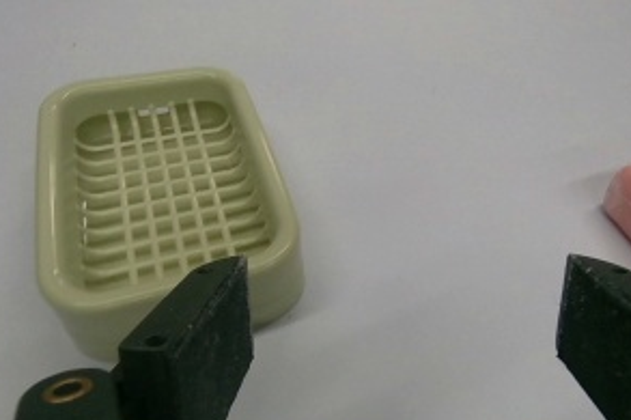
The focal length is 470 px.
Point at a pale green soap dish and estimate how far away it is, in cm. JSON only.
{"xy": [162, 192], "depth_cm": 19.4}
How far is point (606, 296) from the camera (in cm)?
8.3
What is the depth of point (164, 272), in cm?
17.0
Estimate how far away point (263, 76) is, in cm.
27.1
